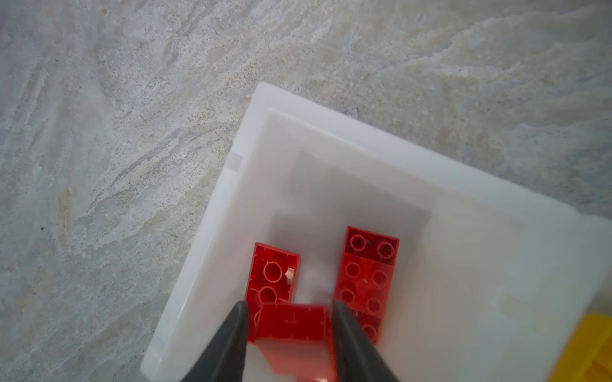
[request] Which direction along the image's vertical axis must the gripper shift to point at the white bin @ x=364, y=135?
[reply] up
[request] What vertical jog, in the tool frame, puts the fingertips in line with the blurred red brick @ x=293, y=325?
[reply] down 3 mm
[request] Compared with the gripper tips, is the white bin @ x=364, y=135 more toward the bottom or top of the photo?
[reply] top
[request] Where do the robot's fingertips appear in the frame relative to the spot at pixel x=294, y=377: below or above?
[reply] above
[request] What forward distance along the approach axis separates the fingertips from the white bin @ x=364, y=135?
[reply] 21 mm
